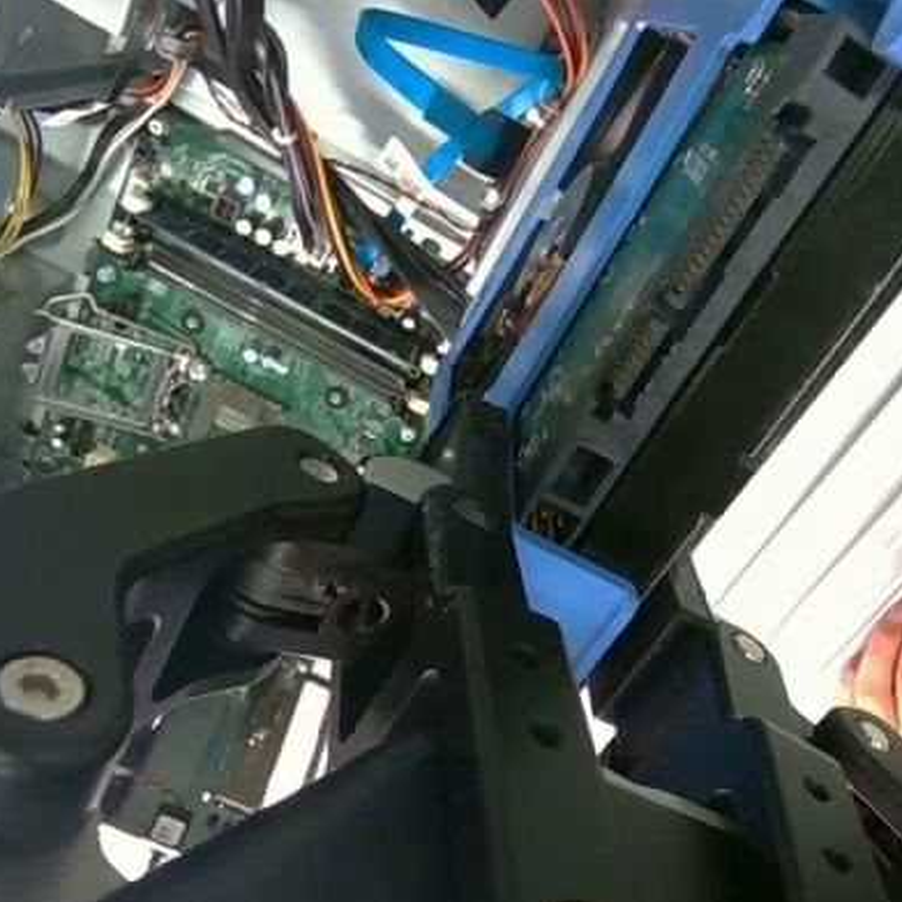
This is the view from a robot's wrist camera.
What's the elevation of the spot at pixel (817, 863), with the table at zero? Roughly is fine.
374 mm.

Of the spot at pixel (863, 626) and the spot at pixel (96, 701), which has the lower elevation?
The spot at pixel (863, 626).

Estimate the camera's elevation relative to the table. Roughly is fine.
433 mm.

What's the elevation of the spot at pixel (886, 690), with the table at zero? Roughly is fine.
31 mm.

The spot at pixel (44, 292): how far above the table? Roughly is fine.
29 mm.

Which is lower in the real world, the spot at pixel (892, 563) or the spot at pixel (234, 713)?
The spot at pixel (892, 563).

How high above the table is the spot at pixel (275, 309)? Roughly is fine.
20 mm.

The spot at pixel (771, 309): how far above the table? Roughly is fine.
322 mm.

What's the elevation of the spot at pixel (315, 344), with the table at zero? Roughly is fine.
17 mm.

